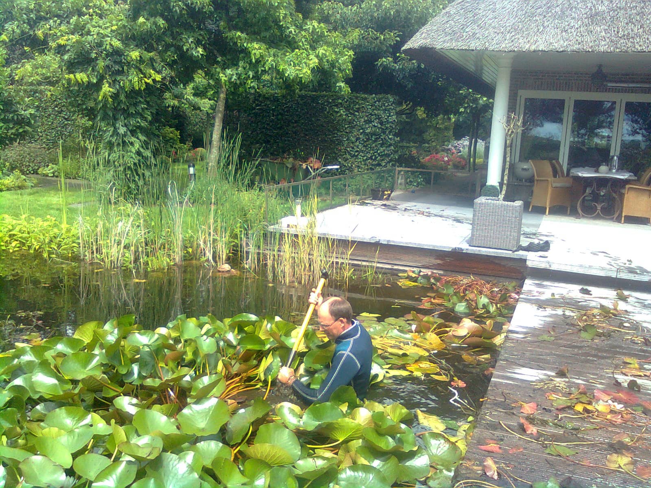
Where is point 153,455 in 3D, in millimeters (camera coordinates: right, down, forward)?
(-655, 805, 2332)

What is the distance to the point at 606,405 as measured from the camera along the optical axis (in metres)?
3.14

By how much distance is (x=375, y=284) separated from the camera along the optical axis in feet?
21.3

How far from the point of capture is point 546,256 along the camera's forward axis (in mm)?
6172

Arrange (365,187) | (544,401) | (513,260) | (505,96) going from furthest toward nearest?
(365,187) → (505,96) → (513,260) → (544,401)

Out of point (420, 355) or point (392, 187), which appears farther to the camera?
point (392, 187)

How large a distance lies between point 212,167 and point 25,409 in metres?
4.86

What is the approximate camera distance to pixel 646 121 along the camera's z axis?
9.98m

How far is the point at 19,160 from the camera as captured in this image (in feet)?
44.1

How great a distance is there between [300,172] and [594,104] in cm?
528

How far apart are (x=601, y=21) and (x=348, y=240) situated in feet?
13.8

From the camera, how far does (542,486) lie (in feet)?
7.67

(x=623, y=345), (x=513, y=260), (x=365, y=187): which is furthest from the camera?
(x=365, y=187)

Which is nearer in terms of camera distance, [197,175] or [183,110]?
[197,175]

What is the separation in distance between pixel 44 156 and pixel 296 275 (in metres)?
9.72

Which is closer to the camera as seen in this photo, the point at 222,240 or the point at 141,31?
the point at 222,240

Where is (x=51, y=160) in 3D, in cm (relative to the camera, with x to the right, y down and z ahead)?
(-612, -186, 1372)

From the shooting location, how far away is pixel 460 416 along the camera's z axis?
3.55 m

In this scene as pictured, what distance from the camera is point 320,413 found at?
2.82 metres

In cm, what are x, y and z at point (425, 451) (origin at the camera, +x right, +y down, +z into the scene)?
(46, 95, 281)

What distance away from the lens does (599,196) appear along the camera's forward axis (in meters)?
8.82

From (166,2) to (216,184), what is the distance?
175 inches

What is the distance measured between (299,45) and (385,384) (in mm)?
7981
